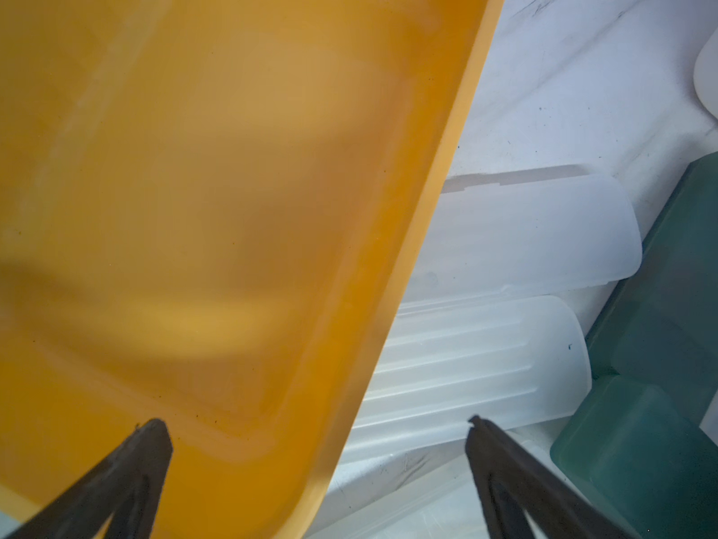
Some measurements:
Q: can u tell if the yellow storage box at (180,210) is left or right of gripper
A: Left.
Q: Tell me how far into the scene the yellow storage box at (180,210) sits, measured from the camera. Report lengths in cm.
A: Around 20.9 centimeters.
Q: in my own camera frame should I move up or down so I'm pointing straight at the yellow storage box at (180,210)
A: Up.
